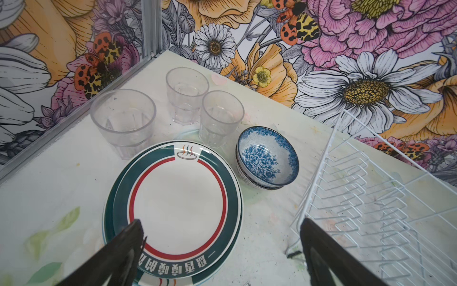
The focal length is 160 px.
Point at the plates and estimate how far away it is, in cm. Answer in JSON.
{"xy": [177, 205], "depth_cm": 24.5}
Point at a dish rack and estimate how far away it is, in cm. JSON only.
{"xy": [370, 210], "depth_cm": 38.3}
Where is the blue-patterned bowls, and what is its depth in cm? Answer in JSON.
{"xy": [268, 157], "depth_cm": 33.7}
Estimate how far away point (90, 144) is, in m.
0.28
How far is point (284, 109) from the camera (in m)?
0.52
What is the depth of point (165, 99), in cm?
39.0
